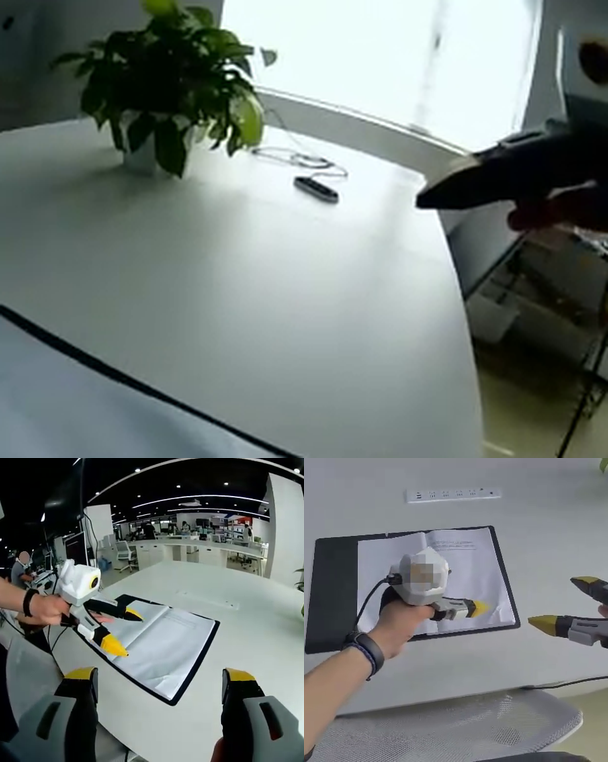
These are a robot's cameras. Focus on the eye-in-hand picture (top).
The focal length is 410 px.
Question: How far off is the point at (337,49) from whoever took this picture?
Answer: About 2.186 m from the camera.

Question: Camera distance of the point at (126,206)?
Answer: I'd estimate 0.578 m.

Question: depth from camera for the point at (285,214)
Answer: Its depth is about 0.719 m.

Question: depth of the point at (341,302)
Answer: Around 0.474 m.

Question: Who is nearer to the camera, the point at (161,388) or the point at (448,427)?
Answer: The point at (161,388), I think.

